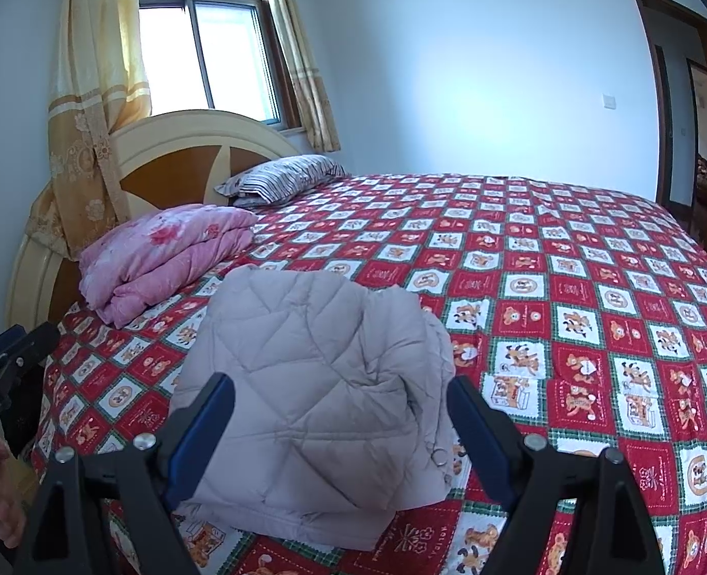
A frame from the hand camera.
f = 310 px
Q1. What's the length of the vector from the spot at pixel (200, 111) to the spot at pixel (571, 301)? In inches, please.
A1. 59.4 in

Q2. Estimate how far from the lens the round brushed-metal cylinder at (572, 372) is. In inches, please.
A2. I can't find the round brushed-metal cylinder in this picture.

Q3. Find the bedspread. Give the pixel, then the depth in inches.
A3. (601, 278), 18.7 in

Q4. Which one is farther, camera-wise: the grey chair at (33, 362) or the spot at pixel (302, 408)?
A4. I don't see a grey chair.

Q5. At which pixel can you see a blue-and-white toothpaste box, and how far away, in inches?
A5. There isn't a blue-and-white toothpaste box in this view.

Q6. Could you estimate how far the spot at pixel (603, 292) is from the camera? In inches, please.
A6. 17.3 in

